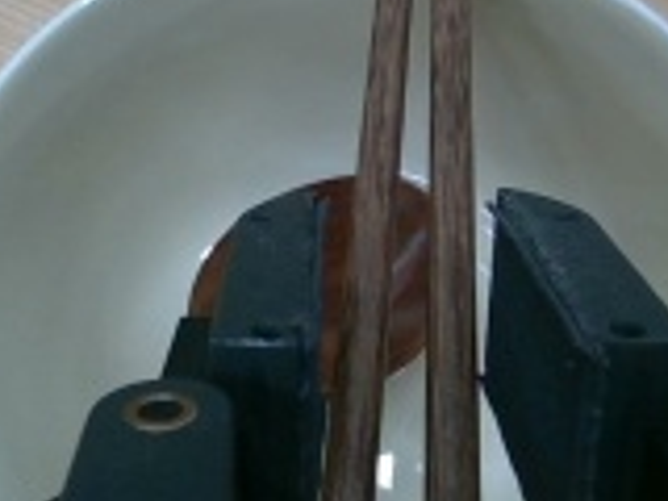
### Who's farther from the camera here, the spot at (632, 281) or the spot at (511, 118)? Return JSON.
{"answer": "spot at (511, 118)"}

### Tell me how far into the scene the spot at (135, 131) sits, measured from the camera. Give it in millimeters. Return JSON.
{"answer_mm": 159}

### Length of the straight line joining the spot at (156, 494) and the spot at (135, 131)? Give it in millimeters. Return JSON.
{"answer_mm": 107}

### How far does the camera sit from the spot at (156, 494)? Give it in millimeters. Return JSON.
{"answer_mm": 62}

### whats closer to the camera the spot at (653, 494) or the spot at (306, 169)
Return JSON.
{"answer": "spot at (653, 494)"}

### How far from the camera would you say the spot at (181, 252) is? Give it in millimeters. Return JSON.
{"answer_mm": 178}

